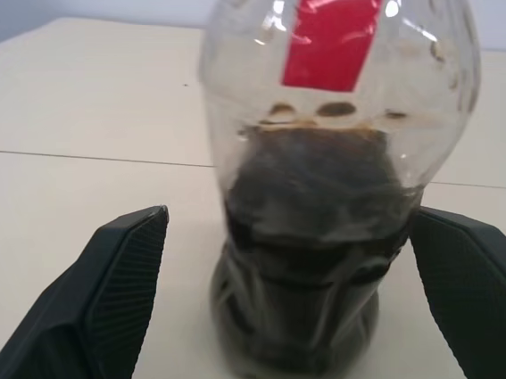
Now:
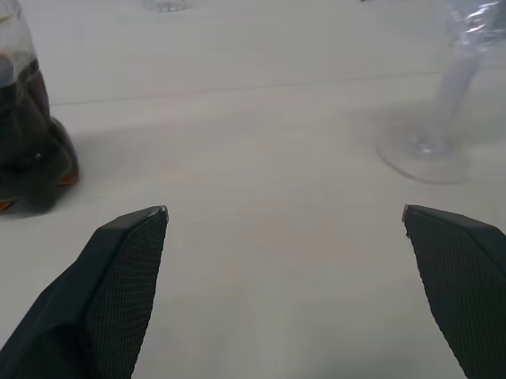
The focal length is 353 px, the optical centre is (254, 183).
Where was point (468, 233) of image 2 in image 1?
on the gripper
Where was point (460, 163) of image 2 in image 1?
out of view
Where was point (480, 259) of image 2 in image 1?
on the gripper
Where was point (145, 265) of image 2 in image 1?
on the gripper
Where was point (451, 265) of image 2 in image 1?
on the gripper
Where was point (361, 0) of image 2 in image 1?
out of view
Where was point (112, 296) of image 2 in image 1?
on the gripper
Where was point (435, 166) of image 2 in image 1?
out of view
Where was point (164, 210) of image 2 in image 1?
on the gripper
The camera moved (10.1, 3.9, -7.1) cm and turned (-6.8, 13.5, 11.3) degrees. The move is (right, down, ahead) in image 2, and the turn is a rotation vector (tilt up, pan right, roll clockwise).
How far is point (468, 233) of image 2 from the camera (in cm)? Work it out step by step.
In image 1: it moves with the camera, so can't triangulate
Estimated depth ≈ 7.4 cm
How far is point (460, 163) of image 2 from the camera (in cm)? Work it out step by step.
In image 1: out of view, so can't triangulate
Estimated depth ≈ 26.4 cm
